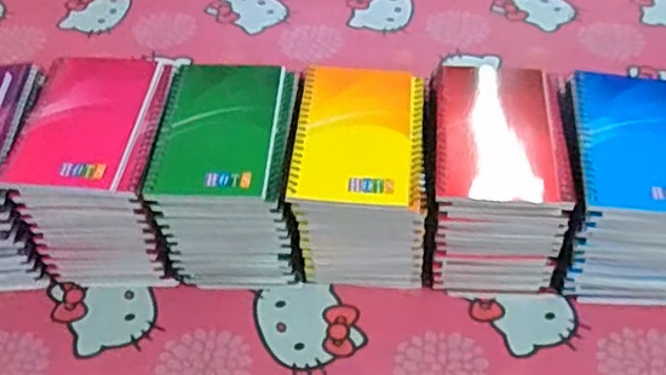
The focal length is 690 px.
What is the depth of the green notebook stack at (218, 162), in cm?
54.1
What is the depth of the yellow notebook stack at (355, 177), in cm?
53.5
